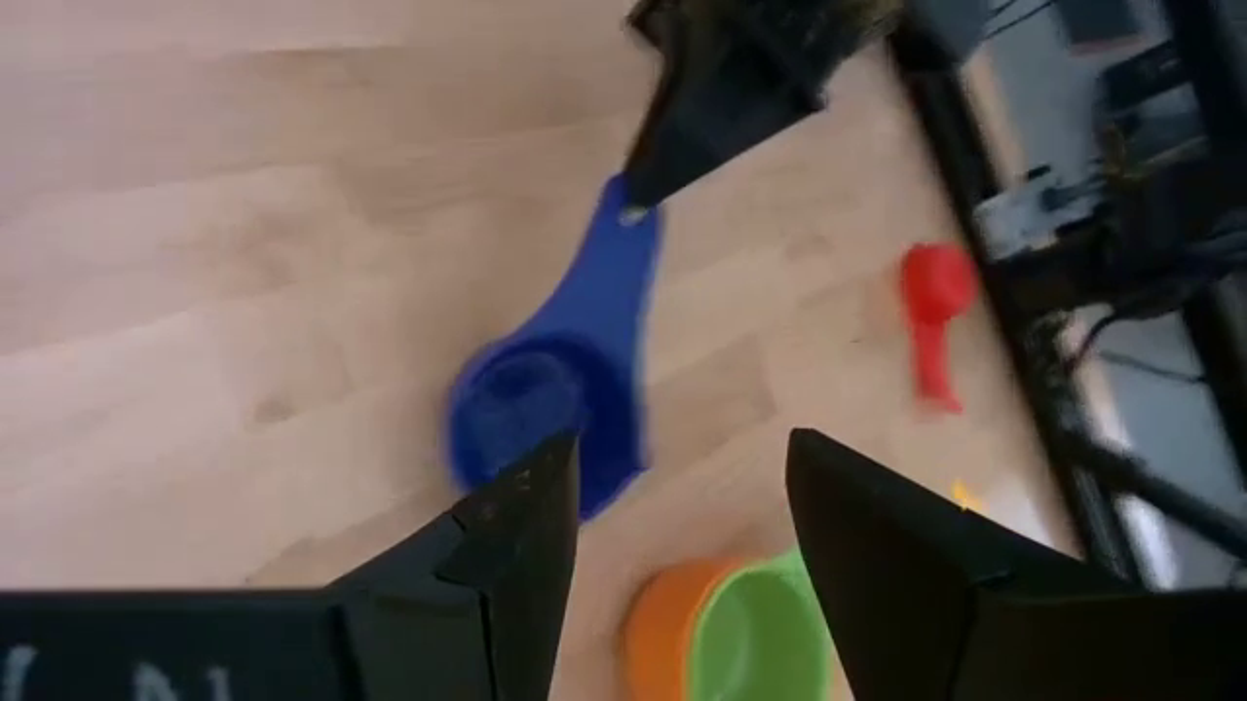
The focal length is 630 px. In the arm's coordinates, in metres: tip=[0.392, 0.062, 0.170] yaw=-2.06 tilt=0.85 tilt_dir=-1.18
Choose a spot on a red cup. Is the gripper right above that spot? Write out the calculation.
Red cup: at (932, 310)
Where the gripper would land: (391, 501)
Gap right in the image ≈ 0.366 m
Gap up in the image ≈ 0.146 m
Image right, in the arm's axes = (cos(yaw), sin(yaw)) = (cos(-2.06), sin(-2.06)) = (-0.470, -0.883)
Image up, in the arm's axes = (-sin(yaw), cos(yaw)) = (0.883, -0.470)
Move = gap right × image right + gap up × image up = 0.366 × (-0.470, -0.883) + 0.146 × (0.883, -0.470) = (-0.043, -0.392) m
New position = tip + move = (0.392, 0.062) + (-0.043, -0.392) = (0.349, -0.330) m
Distance to move = √((-0.043)² + (-0.392)²) = 0.394 m
Lined up (within 0.02 m)? 0.394 ≥ 0.02, so no
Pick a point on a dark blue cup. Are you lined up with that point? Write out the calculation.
Dark blue cup: at (556, 380)
Where the gripper would land: (391, 501)
Gap right in the image ≈ 0.055 m
Gap up in the image ≈ 0.051 m
Image right, in the arm's axes = (cos(yaw), sin(yaw)) = (cos(-2.06), sin(-2.06)) = (-0.470, -0.883)
Image up, in the arm's axes = (-sin(yaw), cos(yaw)) = (0.883, -0.470)
Move = gap right × image right + gap up × image up = 0.055 × (-0.470, -0.883) + 0.051 × (0.883, -0.470) = (0.019, -0.073) m
New position = tip + move = (0.392, 0.062) + (0.019, -0.073) = (0.411, -0.011) m
Distance to move = √(0.019² + (-0.073)²) = 0.075 m
Lined up (within 0.02 m)? 0.075 ≥ 0.02, so no
